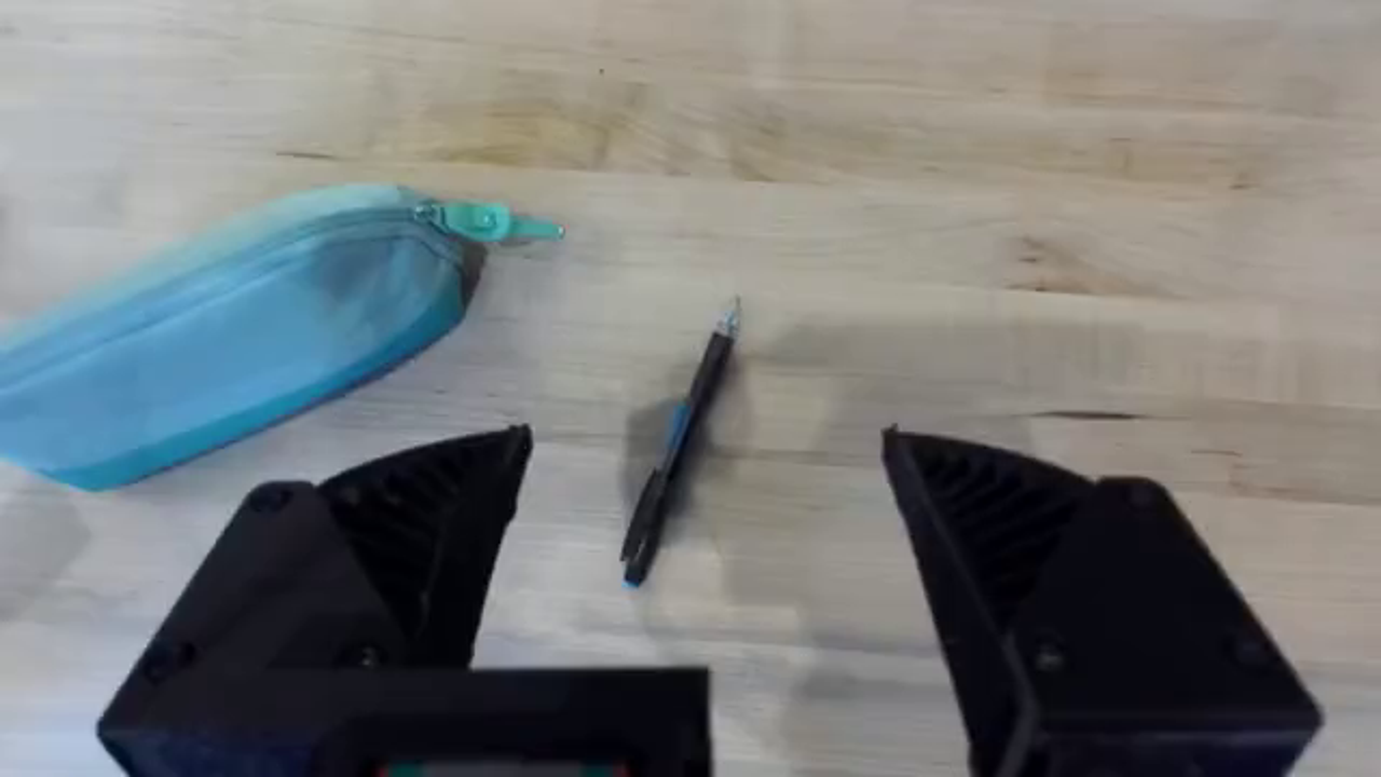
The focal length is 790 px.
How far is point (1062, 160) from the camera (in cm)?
38.3
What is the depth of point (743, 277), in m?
0.388
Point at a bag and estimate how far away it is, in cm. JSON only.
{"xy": [227, 326], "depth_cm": 31.6}
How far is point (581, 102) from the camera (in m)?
0.396
